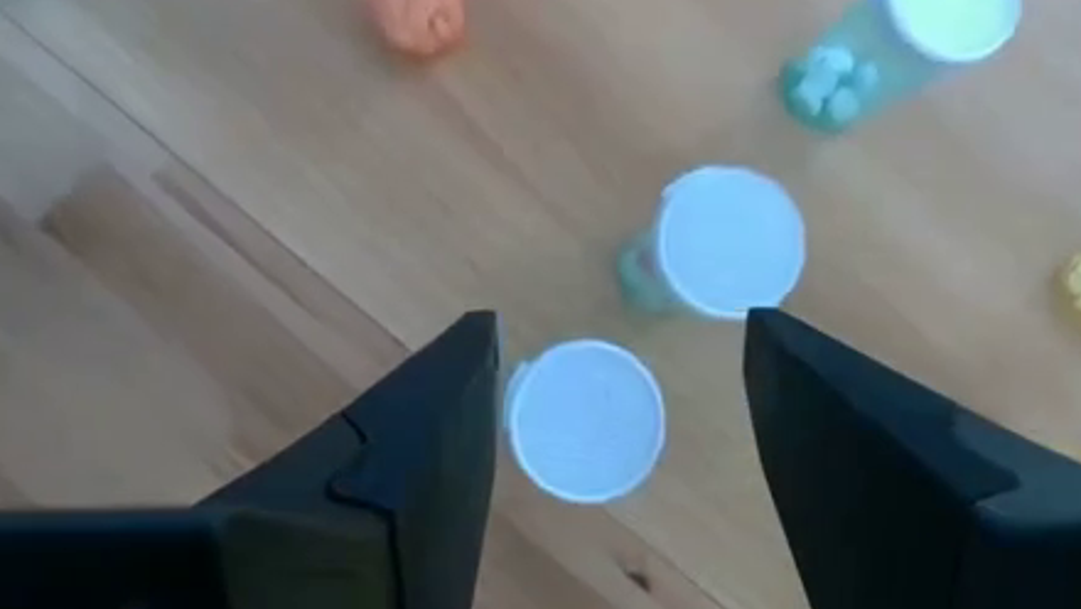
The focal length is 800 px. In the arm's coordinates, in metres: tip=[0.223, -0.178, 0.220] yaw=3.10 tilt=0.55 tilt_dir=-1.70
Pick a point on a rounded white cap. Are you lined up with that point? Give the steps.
Rounded white cap: at (730, 224)
Going straight down, the gripper lands at: (584, 346)
Gap right in the image ≈ 0.020 m
Gap up in the image ≈ 0.020 m
Image right, in the arm's axes = (cos(yaw), sin(yaw)) = (cos(3.10), sin(3.10)) = (-0.999, 0.042)
Image up, in the arm's axes = (-sin(yaw), cos(yaw)) = (-0.042, -0.999)
Move = gap right × image right + gap up × image up = 0.020 × (-0.999, 0.042) + 0.020 × (-0.042, -0.999) = (-0.021, -0.019) m
Target = tip + move = (0.223, -0.178) + (-0.021, -0.019) = (0.202, -0.197) m
Distance to move = √((-0.021)² + (-0.019)²) = 0.028 m
Lined up (within 0.02 m)? 0.028 ≥ 0.02, so no
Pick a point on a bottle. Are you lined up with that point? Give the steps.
Bottle: at (932, 18)
Going straight down, the gripper lands at: (584, 346)
Gap right in the image ≈ 0.060 m
Gap up in the image ≈ 0.059 m
Image right, in the arm's axes = (cos(yaw), sin(yaw)) = (cos(3.10), sin(3.10)) = (-0.999, 0.042)
Image up, in the arm's axes = (-sin(yaw), cos(yaw)) = (-0.042, -0.999)
Move = gap right × image right + gap up × image up = 0.060 × (-0.999, 0.042) + 0.059 × (-0.042, -0.999) = (-0.062, -0.056) m
Target = tip + move = (0.223, -0.178) + (-0.062, -0.056) = (0.161, -0.234) m
Distance to move = √((-0.062)² + (-0.056)²) = 0.084 m
Lined up (within 0.02 m)? 0.084 ≥ 0.02, so no
